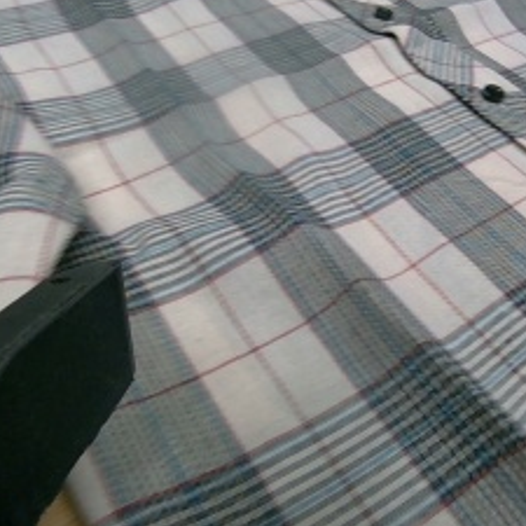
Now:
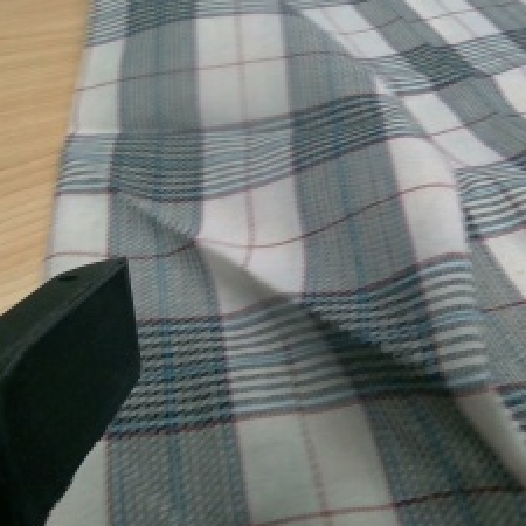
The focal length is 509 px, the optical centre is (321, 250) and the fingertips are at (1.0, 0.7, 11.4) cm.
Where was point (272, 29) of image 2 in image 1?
out of view
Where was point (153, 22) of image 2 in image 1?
out of view
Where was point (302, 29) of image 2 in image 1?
out of view
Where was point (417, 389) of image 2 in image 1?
out of view
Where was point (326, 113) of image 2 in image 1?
out of view
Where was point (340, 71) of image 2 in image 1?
out of view
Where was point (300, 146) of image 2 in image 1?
out of view
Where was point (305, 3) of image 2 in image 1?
[14, 37]
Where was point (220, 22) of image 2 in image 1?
out of view
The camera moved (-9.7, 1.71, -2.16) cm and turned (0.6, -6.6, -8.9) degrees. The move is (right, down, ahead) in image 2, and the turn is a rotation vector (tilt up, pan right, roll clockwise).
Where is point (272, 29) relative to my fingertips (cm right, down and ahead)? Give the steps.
Match in image 1: out of view, so can't triangulate
Depth ≈ 22.7 cm
Right of the camera = (x − centre x) × depth ÷ focal length = (272 − 321) × 22.7 ÷ 509 = -2.2 cm
Down from the camera = (y − centre y) × depth ÷ focal length = (29 − 250) × 22.7 ÷ 509 = -9.9 cm
From the fingertips = (right, down, depth) − fingertips = (-2.2, -9.9, 22.7) − (1.0, 0.7, 11.4) = (-3.2, -10.6, 11.3) cm
Between the fingers? no
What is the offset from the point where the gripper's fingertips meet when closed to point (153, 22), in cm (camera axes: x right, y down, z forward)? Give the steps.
Match in image 1: out of view, so can't triangulate
Depth ≈ 24.2 cm
Right of the camera ≈ -8.0 cm
Down from the camera ≈ -11.0 cm
From the fingertips = (right, down, depth) − fingertips = (-8.0, -11.0, 24.2) − (1.0, 0.7, 11.4) = (-9.0, -11.7, 12.8) cm
Between the fingers? no
